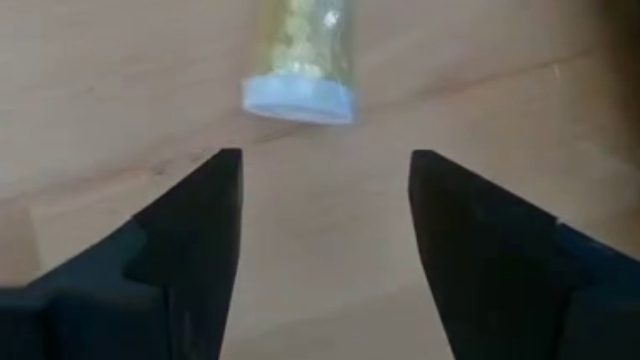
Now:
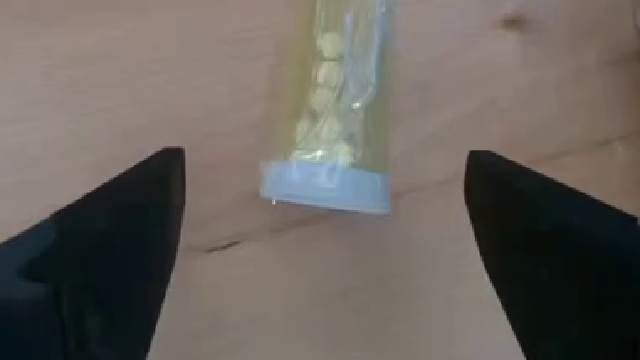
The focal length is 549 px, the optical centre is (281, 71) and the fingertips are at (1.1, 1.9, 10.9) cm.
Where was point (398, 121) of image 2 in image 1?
[363, 44]
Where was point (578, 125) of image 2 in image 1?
[523, 49]
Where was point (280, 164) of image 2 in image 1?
[259, 81]
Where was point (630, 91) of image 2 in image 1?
[569, 19]
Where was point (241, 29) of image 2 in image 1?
out of view
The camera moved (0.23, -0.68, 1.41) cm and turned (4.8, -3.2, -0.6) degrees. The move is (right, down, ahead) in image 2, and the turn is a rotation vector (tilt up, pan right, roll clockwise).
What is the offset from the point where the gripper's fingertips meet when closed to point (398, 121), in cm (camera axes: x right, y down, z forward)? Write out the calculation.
Match in image 1: (363, 44)
Lens distortion: small
Without the rotation = (363, 44) rotated by (-4.8, 3.2, 0.6) degrees = (395, 91)
Disparity in y = 91 − 121 = -30 px
Pixels from centre = 91 − 71 = 20 px
Depth = (focal length × move down − pixels from centre × move ahead) ÷ disparity = (549 × (-0.68) − 20 × 1.41) ÷ (-30) = (-373.32 − 28.2) ÷ (-30) = -401.52 ÷ (-30) = 13.4 cm
Right of the camera = (x − centre x) × depth ÷ focal length = (398 − 281) × 13.4 ÷ 549 = 2.9 cm
Down from the camera = (y − centre y) × depth ÷ focal length = (121 − 71) × 13.4 ÷ 549 = 1.2 cm
Offset = (right, down, depth) − fingertips = (2.9, 1.2, 13.4) − (1.1, 1.9, 10.9) = (1.8, -0.7, 2.5) cm
Would the fingertips close on that exact spot? no
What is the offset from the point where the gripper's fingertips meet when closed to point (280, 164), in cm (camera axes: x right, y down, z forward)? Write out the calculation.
Match in image 1: (259, 81)
Lens distortion: small
Without the rotation = (259, 81) rotated by (-4.8, 3.2, 0.6) degrees = (289, 127)
Disparity in y = 127 − 164 = -37 px
Pixels from centre = 127 − 71 = 56 px
Depth = (focal length × move down − pixels from centre × move ahead) ÷ disparity = (549 × (-0.68) − 56 × 1.41) ÷ (-37) = (-373.32 − 78.96) ÷ (-37) = -452.28 ÷ (-37) = 12.2 cm
Right of the camera = (x − centre x) × depth ÷ focal length = (280 − 281) × 12.2 ÷ 549 = 0.0 cm
Down from the camera = (y − centre y) × depth ÷ focal length = (164 − 71) × 12.2 ÷ 549 = 2.1 cm
Offset = (right, down, depth) − fingertips = (0.0, 2.1, 12.2) − (1.1, 1.9, 10.9) = (-1.1, 0.2, 1.3) cm
Would the fingertips close on that exact spot? maybe
